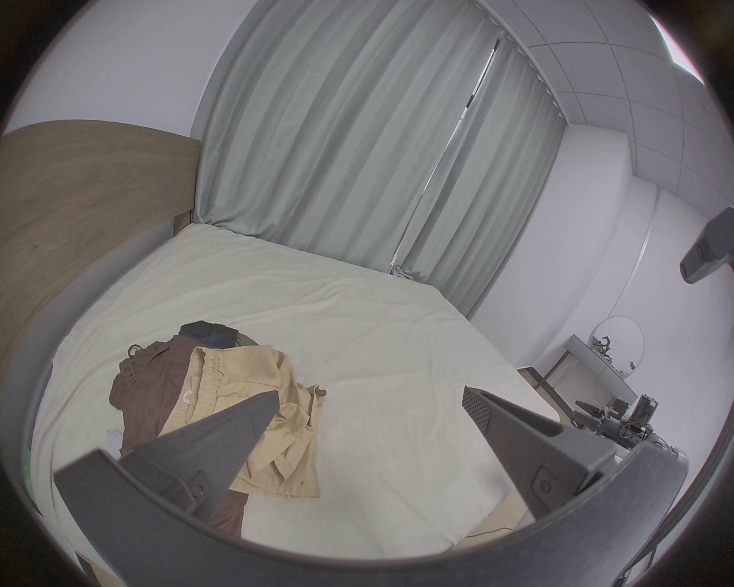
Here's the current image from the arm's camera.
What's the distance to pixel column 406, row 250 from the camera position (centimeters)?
~155.1 cm

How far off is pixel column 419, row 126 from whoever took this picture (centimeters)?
~103.5 cm

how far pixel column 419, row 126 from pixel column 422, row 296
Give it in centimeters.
~119.6 cm

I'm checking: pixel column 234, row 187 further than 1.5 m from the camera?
nope

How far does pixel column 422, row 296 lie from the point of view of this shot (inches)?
~57.6 in

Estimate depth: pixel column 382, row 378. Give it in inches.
~23.2 in

